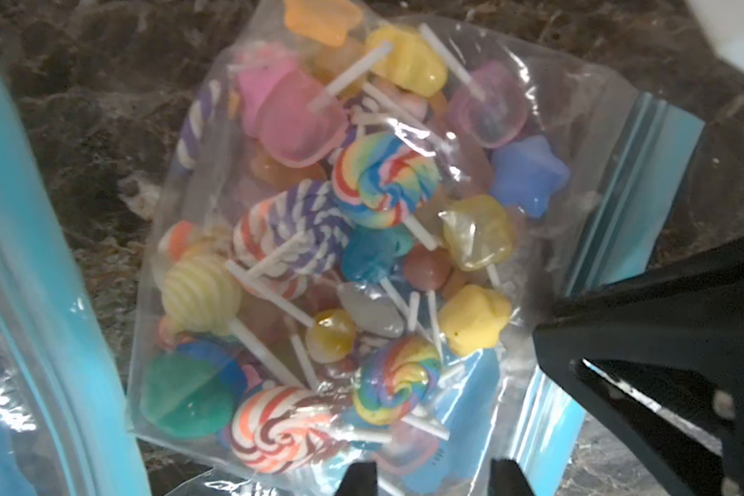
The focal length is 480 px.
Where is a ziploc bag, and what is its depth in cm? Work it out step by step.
Position in the image: (382, 190)
Edge pixels: (279, 485), (449, 20)
Apparent size = √((449 − 279)² + (485 − 20)²) = 495 px
Real size ≈ 13.6 cm
Depth = focal length × real size / apparent size = 480 × 13.6 / 495 = 13.2 cm
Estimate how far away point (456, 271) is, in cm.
14.4
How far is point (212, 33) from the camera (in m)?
0.139
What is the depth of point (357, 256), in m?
0.133
